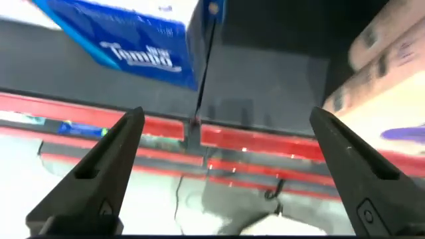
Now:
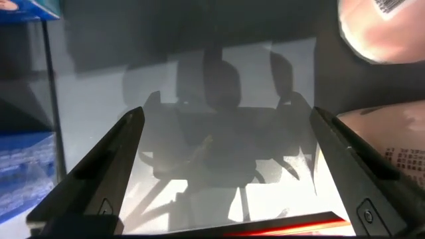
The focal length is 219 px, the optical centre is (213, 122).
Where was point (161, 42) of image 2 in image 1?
[273, 38]
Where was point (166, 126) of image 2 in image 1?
[265, 77]
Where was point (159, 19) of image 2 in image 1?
[275, 27]
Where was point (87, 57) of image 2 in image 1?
[233, 34]
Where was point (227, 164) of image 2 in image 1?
[294, 105]
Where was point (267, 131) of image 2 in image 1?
[320, 94]
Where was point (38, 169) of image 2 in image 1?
[202, 72]
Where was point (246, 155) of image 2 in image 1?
[306, 103]
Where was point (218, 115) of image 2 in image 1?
[295, 80]
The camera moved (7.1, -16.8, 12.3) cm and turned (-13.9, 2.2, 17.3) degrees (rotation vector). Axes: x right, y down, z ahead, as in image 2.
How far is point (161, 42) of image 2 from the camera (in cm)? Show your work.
In image 1: (273, 38)
Lens distortion: small
With the camera's turn undone = (273, 38) rotated by (13.9, -2.2, -17.3) degrees = (232, -45)
Parallax in y = -45 - 42 = -87 px
Pixels from centre = -45 - 122 = -167 px
Depth = (focal length * move down - pixels from centre * move ahead) / parallax = (219 * (-16.8) - (-167) * 12.3) / (-87) = (-3679.2 - (-2054.1)) / (-87) = -1625.1 / (-87) = 18.7 cm
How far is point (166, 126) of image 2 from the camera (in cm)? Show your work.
In image 1: (265, 77)
Lens distortion: small
With the camera's turn undone = (265, 77) rotated by (13.9, -2.2, -17.3) degrees = (235, 5)
Parallax in y = 5 - 126 = -121 px
Pixels from centre = 5 - 122 = -117 px
Depth = (focal length * move down - pixels from centre * move ahead) / parallax = (219 * (-16.8) - (-117) * 12.3) / (-121) = (-3679.2 - (-1439.1)) / (-121) = -2240.1 / (-121) = 18.5 cm
